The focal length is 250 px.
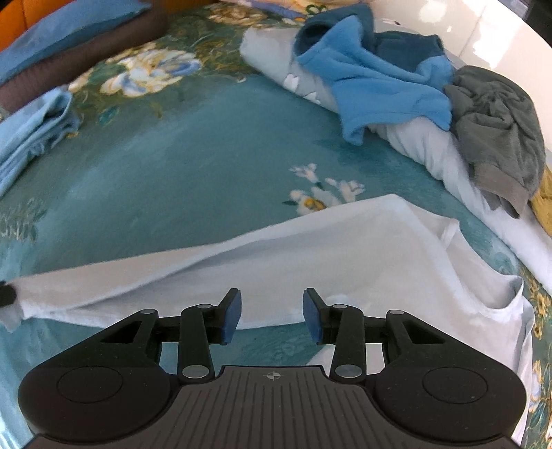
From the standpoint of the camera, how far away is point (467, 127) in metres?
0.268

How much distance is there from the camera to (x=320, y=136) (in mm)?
328

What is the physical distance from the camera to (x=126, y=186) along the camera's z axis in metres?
0.248

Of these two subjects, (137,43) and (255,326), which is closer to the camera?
(255,326)

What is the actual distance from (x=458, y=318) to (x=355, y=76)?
1.037ft

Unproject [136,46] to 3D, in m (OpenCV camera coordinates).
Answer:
(-0.318, -0.445, 0.417)

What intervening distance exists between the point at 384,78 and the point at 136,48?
0.531 metres

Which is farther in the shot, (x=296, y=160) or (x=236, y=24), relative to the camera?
(x=236, y=24)

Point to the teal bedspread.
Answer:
(193, 165)

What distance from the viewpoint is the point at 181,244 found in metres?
0.227

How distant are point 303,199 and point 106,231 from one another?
209 mm

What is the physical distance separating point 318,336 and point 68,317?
21.7cm

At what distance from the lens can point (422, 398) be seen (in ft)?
0.140

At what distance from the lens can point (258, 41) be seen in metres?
0.329

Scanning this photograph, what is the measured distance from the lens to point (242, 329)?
199mm

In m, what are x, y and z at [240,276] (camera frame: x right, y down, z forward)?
(-0.027, 0.033, 0.215)

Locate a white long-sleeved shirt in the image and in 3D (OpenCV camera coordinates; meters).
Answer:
[362,251], at (0.089, 0.015, 0.245)

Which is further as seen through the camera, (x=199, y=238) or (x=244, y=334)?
(x=199, y=238)

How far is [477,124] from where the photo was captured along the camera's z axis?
262 millimetres
